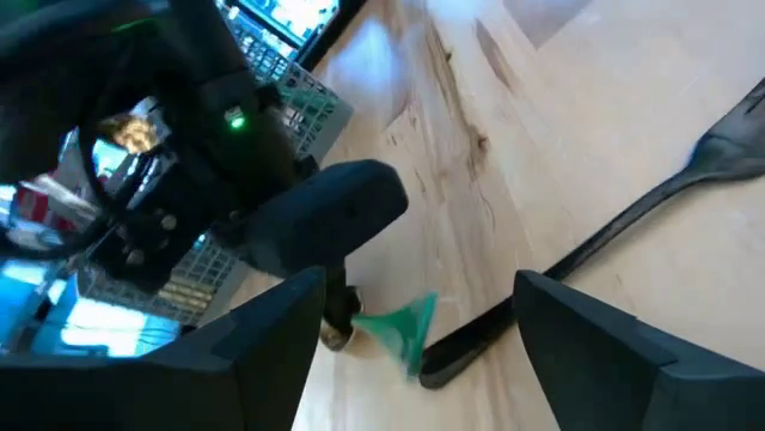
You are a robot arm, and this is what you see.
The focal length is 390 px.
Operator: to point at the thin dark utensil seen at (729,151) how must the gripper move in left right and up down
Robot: 0.095 m right / 0.035 m up
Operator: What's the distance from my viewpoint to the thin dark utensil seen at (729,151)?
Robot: 0.117 m
